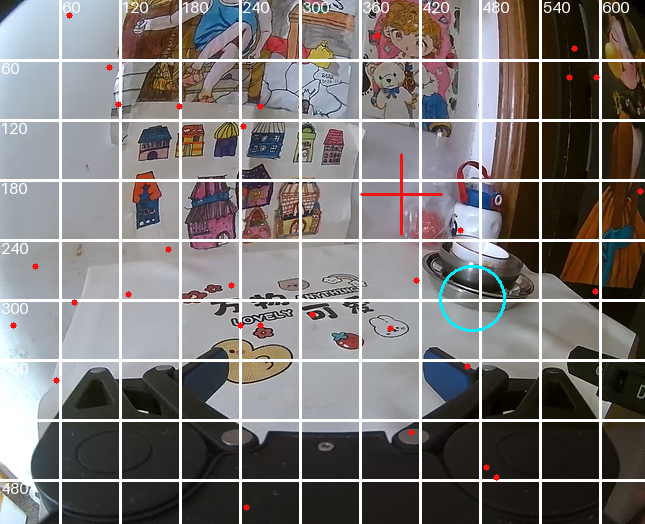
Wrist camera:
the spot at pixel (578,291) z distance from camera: 763 mm
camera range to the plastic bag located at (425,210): 574 mm
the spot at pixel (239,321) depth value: 289 mm
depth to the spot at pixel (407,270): 463 mm
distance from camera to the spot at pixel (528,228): 620 mm
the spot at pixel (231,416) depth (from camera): 182 mm
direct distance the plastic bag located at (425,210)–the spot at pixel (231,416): 526 mm
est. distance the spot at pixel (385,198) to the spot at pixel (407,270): 175 mm
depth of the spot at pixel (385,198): 564 mm
